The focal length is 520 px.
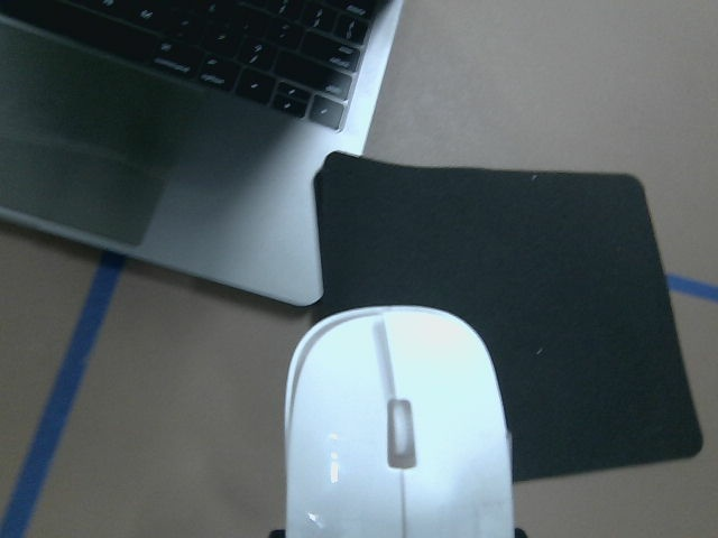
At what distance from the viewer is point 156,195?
9.49 inches

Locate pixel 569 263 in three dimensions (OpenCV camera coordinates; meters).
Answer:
(0.118, -0.004, 0.292)

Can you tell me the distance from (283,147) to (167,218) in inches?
2.63

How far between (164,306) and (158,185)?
5.7 cm

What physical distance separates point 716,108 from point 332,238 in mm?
296

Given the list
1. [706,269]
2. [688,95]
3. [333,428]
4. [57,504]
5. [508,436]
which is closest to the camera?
[333,428]

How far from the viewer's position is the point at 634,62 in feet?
1.15

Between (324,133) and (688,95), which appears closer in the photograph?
(324,133)

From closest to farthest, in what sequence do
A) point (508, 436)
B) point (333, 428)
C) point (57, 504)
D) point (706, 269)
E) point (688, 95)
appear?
point (333, 428) → point (57, 504) → point (508, 436) → point (706, 269) → point (688, 95)

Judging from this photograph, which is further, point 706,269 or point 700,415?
point 706,269

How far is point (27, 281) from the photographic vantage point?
0.730 ft

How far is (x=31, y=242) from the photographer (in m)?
0.23

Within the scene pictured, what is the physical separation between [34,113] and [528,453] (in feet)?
0.93

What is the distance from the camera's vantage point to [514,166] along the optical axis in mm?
303

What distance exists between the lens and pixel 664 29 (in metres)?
0.37

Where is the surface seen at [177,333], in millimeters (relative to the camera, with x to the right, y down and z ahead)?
(-81, 28, 232)

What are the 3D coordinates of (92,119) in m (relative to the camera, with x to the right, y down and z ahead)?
(-0.124, -0.071, 0.243)

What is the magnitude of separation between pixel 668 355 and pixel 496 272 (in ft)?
0.36

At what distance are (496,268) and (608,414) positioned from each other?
9.6cm

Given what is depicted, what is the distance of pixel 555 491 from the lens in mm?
255

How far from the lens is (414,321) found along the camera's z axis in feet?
0.46

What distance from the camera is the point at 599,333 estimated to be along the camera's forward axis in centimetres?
28.5

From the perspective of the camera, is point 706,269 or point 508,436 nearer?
point 508,436
